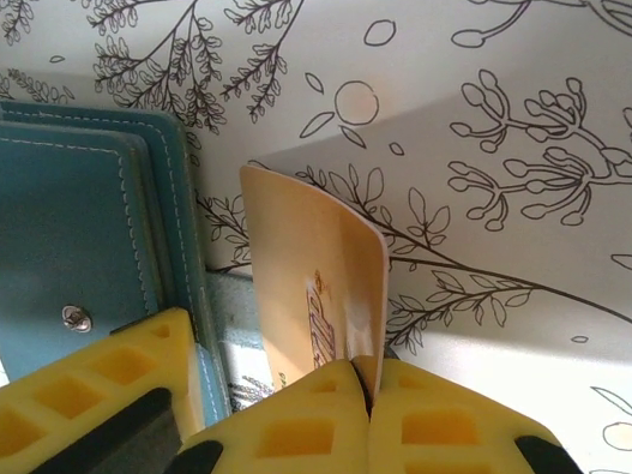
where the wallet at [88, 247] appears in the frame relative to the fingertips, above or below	Above.
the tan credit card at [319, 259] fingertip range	3cm.
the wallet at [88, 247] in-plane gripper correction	Left 7cm, up 2cm.
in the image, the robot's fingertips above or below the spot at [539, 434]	Above.
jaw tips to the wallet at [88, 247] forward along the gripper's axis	3cm.
